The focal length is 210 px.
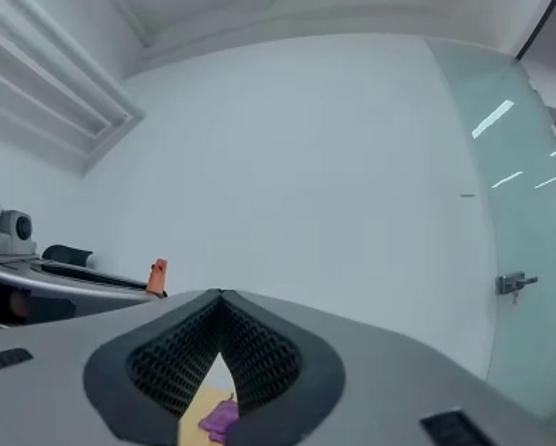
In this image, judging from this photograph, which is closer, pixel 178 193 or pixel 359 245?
pixel 359 245

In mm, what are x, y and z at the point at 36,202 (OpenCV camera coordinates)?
(-1486, -70, 814)

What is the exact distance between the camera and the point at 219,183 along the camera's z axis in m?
1.003

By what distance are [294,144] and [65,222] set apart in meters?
1.583

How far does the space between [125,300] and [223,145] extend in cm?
105.1

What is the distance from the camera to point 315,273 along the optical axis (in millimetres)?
916

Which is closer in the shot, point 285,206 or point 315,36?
point 285,206

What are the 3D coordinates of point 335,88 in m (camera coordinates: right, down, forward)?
(0.335, -0.695, 1.024)

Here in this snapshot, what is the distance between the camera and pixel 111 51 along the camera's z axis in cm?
109.5

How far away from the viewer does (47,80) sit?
62.0 centimetres

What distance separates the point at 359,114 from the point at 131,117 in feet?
4.701

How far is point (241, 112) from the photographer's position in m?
1.051

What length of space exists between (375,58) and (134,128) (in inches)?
62.38

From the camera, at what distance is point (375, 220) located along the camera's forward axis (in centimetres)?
92.5

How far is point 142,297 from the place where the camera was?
0.108 metres

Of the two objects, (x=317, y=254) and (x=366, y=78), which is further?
(x=366, y=78)

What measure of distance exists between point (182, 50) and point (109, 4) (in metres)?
0.863

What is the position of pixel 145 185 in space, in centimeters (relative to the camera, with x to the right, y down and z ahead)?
(-74.1, -20.0, 104.1)

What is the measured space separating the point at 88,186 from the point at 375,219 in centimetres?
170.7

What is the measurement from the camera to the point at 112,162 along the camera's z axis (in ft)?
3.575

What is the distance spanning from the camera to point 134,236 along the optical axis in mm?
1001
